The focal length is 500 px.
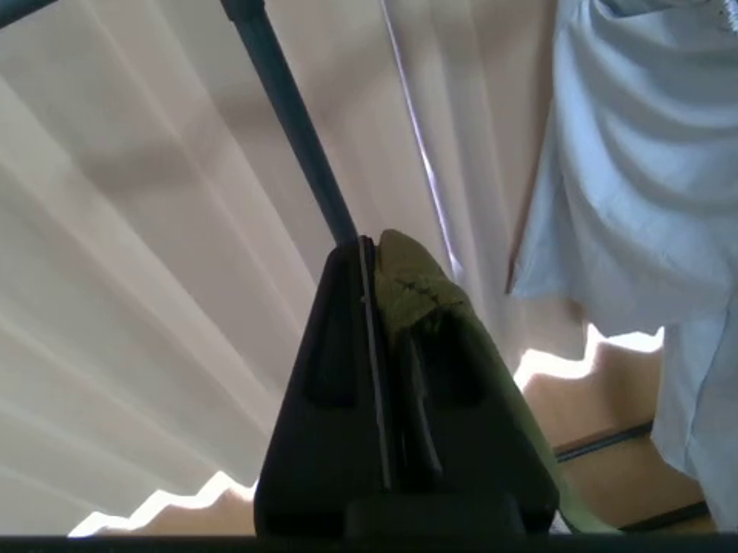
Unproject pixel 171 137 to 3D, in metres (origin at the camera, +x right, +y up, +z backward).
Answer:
(-0.201, 0.142, -0.495)

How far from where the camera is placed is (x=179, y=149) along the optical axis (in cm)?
50.6

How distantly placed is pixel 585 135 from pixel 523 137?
100 mm

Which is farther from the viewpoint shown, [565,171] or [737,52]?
[565,171]

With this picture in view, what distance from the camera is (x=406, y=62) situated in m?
0.49

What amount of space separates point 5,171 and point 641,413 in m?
1.10

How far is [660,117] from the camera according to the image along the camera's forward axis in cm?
43.2

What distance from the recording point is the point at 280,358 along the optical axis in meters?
0.79

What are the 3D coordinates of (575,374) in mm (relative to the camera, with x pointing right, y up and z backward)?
(427, -202, -1062)

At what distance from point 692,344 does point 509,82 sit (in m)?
0.35

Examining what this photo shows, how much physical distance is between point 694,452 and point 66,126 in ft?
2.71

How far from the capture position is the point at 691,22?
36.3cm

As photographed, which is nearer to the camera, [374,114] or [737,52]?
[737,52]

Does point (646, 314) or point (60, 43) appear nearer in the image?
point (60, 43)

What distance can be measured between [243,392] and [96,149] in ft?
1.54

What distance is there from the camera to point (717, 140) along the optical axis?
15.63 inches

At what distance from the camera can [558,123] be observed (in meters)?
0.51

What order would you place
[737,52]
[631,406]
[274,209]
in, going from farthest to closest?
[631,406], [274,209], [737,52]

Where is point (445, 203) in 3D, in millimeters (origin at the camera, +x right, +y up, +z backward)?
(93, 92, -628)

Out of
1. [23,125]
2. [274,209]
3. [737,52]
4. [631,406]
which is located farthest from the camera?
[631,406]

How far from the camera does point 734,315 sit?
20.13 inches

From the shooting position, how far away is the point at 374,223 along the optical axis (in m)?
0.64

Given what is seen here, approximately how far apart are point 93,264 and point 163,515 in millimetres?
750
